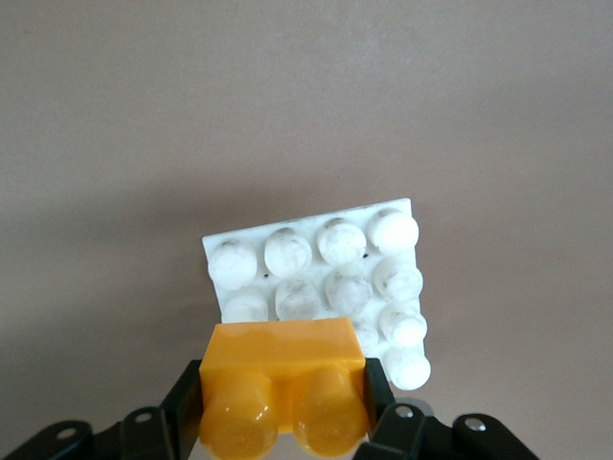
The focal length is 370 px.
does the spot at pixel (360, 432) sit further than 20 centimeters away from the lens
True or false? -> False.
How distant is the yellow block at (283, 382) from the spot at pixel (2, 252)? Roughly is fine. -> 19 centimeters
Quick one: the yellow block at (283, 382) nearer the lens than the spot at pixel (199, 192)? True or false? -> True.
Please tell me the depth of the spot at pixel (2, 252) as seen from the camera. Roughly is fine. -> That's 21 centimeters.
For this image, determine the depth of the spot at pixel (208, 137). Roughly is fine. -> Roughly 21 centimeters from the viewpoint.
